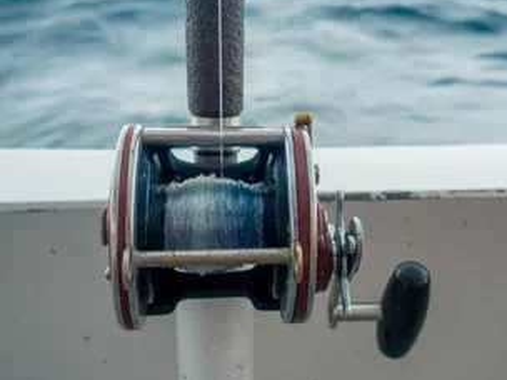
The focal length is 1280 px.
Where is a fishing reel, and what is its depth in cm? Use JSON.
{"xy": [242, 232], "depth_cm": 58.6}
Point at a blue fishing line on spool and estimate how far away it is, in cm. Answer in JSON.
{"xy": [212, 214], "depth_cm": 58.4}
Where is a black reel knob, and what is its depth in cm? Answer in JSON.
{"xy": [404, 309], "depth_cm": 62.2}
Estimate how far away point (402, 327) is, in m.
0.626
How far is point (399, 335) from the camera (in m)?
0.629
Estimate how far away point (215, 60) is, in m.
0.634
